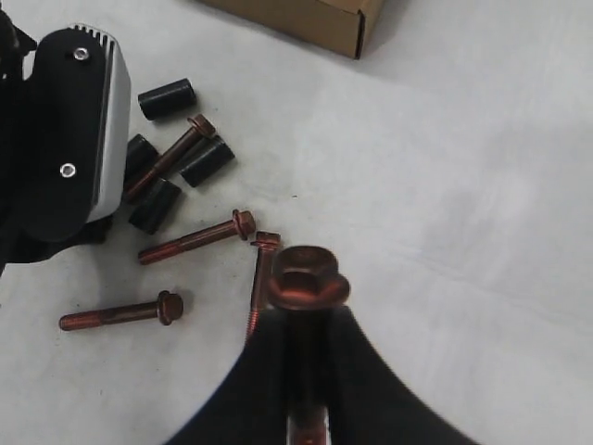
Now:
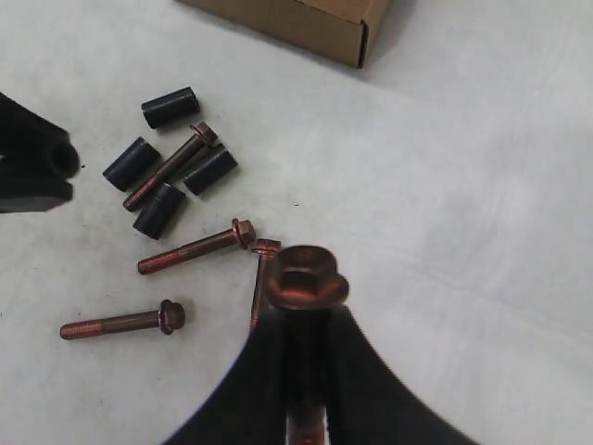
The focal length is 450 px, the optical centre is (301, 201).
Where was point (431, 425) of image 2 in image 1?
on the gripper
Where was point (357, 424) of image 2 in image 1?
on the gripper
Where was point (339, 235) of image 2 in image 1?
[337, 227]
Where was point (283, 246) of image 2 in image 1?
[282, 240]
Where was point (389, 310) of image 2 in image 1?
[387, 301]
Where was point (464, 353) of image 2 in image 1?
[462, 344]
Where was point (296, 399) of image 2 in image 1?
on the gripper
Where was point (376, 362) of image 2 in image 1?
on the gripper
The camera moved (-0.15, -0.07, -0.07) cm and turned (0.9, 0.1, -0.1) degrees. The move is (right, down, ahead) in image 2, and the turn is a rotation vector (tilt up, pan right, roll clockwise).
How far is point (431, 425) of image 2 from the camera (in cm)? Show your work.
In image 1: it moves with the camera, so can't triangulate
Depth ≈ 6.9 cm
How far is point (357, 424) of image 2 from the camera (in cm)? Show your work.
In image 1: it moves with the camera, so can't triangulate
Depth ≈ 7.2 cm
